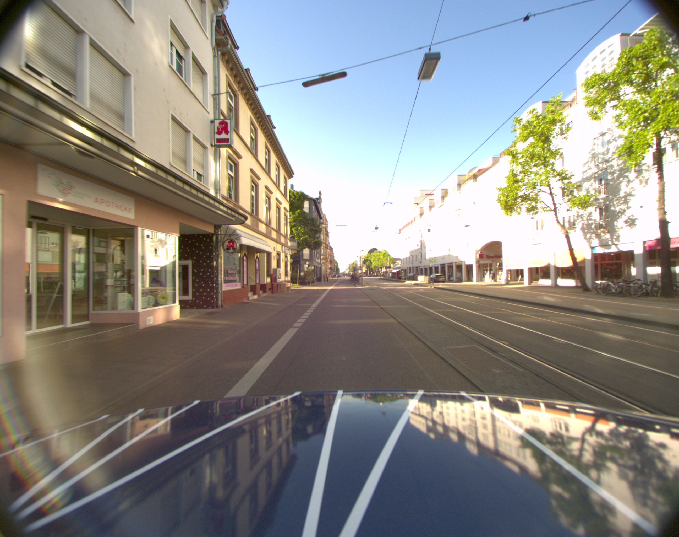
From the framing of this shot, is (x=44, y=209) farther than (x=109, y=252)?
No

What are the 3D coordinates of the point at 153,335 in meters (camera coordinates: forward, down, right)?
(6.32, 1.71, -4.98)

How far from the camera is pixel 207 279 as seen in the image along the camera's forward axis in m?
9.87

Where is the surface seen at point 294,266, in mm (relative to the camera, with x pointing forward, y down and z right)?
(46188, -842, -9036)

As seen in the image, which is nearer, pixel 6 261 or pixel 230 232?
pixel 6 261

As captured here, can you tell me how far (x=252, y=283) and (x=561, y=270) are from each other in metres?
30.8

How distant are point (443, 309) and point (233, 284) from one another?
34.2ft

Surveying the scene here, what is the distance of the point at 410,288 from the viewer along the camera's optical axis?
85.5ft

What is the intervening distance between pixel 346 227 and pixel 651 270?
92.8 feet

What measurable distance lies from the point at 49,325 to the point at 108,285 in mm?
1544

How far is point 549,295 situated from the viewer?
16.6 m

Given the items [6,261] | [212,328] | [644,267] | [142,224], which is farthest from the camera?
[644,267]

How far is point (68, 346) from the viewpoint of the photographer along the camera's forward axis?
15.7ft

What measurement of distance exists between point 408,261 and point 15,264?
7434cm

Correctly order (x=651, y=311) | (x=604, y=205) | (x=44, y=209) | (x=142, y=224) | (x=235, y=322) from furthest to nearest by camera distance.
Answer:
(x=604, y=205) → (x=651, y=311) → (x=235, y=322) → (x=142, y=224) → (x=44, y=209)

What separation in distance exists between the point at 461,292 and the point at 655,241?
11997 millimetres

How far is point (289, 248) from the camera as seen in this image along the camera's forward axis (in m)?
23.7

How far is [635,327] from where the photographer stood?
22.9ft

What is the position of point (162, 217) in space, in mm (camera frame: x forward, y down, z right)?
(7152, -1613, -5348)

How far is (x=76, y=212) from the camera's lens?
4.82 meters

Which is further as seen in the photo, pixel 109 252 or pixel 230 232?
pixel 230 232

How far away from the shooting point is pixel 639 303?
12.5 metres

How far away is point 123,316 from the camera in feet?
21.0
